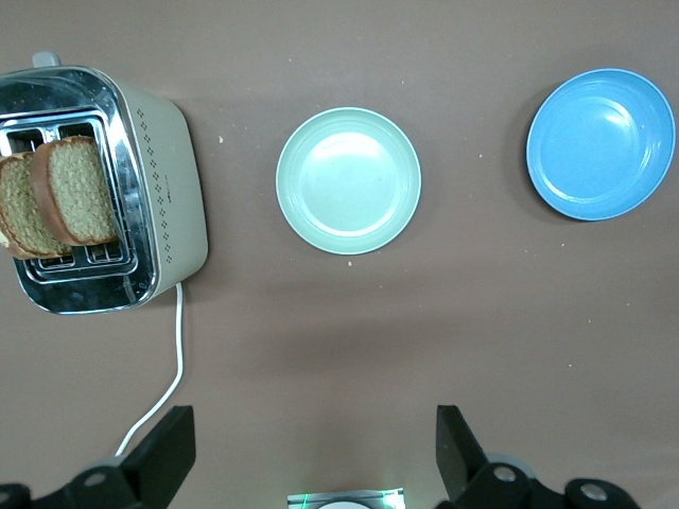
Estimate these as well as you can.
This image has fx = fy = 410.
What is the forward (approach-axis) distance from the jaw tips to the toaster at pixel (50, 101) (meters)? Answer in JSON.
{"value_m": 0.247}
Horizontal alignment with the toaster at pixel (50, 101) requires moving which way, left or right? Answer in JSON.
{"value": "left"}
